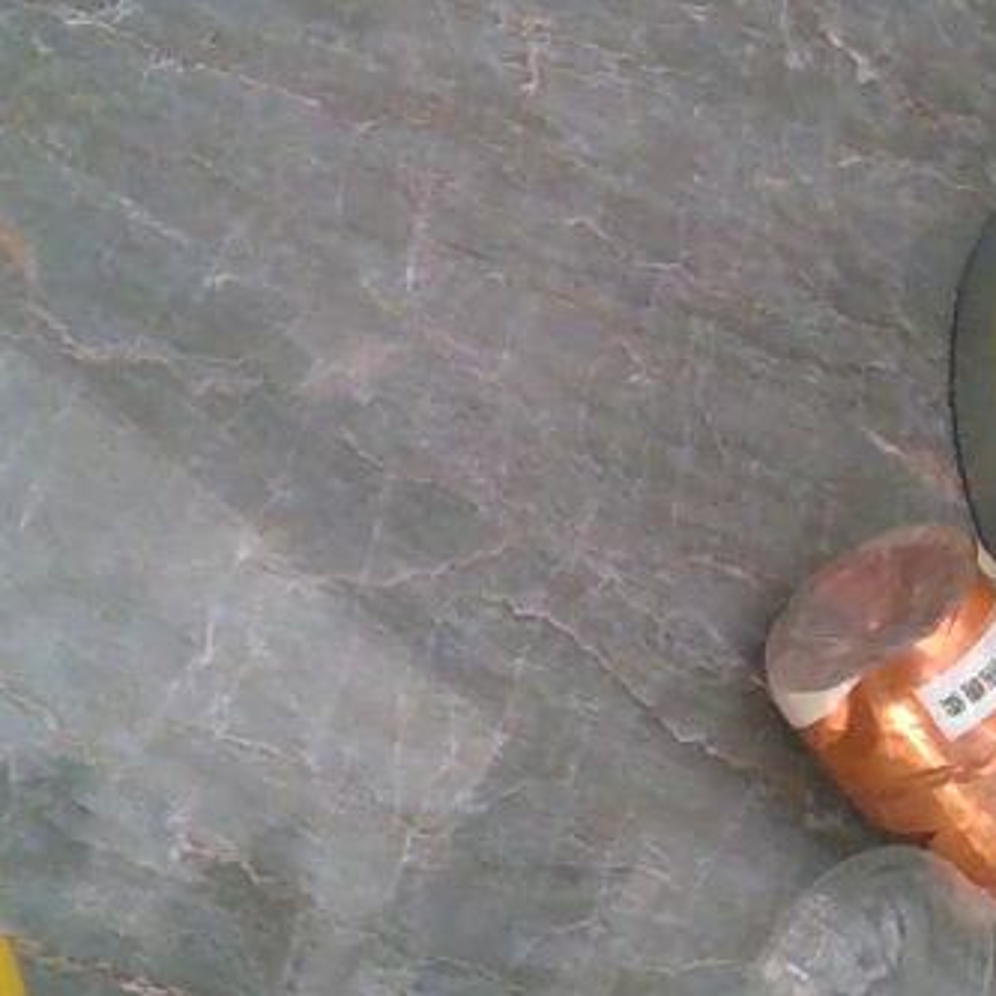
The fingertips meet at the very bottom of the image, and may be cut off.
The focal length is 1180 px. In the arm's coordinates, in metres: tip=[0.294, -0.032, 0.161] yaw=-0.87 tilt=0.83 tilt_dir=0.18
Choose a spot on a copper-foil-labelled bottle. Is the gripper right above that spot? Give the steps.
Copper-foil-labelled bottle: at (988, 737)
Going straight down, the gripper lands at: (229, 888)
Error right in the picture ≈ 0.137 m
Error up in the picture ≈ 0.027 m
Picture right, in the arm's axes = (cos(yaw), sin(yaw)) = (cos(-0.87), sin(-0.87)) = (0.645, -0.764)
Picture up, in the arm's axes = (-sin(yaw), cos(yaw)) = (0.764, 0.645)
Move = error right × picture right + error up × picture up = 0.137 × (0.645, -0.764) + 0.027 × (0.764, 0.645) = (0.109, -0.087) m
Target = tip + move = (0.294, -0.032) + (0.109, -0.087) = (0.403, -0.119) m
Length of the move = √(0.109² + (-0.087)²) = 0.139 m
Lined up (within 0.02 m)? 0.139 ≥ 0.02, so no
